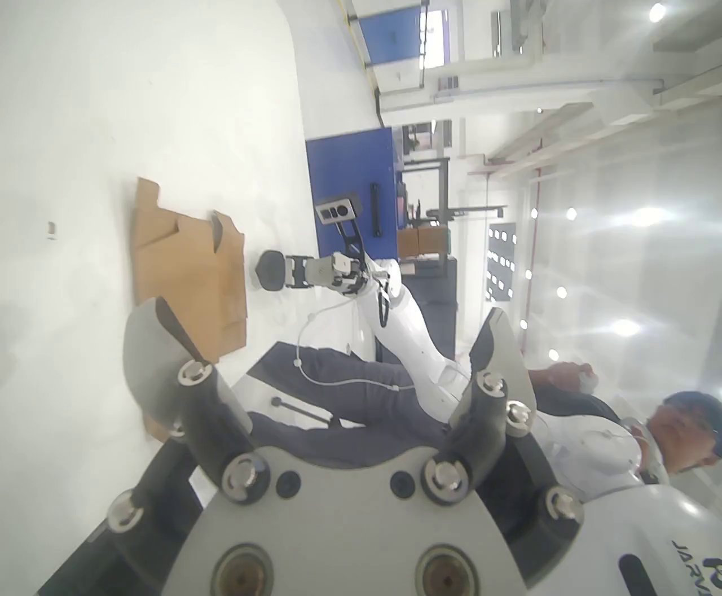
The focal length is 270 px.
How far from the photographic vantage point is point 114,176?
0.206 meters

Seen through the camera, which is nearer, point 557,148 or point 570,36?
point 570,36

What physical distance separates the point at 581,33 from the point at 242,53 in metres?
6.749

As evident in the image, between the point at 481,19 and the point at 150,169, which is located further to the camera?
the point at 481,19

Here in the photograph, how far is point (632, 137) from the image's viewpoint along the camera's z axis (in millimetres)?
4340

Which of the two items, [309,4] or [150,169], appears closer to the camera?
[150,169]

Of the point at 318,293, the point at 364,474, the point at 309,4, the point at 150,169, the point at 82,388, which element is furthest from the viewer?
the point at 309,4

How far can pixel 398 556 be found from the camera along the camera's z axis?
4.7 centimetres

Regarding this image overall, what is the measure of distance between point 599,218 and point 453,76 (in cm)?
391.4

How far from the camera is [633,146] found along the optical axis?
14.140ft

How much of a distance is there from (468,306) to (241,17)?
18.829 feet

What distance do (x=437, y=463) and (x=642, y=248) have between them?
6.442 metres

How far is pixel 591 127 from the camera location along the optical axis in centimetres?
476.8

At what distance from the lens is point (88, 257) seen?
7.43 inches

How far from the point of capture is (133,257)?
0.222 m

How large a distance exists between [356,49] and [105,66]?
5.647m

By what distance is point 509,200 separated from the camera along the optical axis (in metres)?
6.673

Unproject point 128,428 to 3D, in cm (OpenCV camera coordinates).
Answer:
(-18.4, 10.8, 21.3)

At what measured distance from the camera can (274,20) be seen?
1.501 ft

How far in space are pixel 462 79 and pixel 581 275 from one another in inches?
176.37

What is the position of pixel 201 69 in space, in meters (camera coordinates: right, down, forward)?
(-0.174, -0.267, 0.297)

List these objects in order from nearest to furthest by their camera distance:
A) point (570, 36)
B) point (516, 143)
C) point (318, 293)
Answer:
point (318, 293) → point (570, 36) → point (516, 143)

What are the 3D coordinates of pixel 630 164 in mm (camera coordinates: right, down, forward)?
(4976, -2365, 4371)
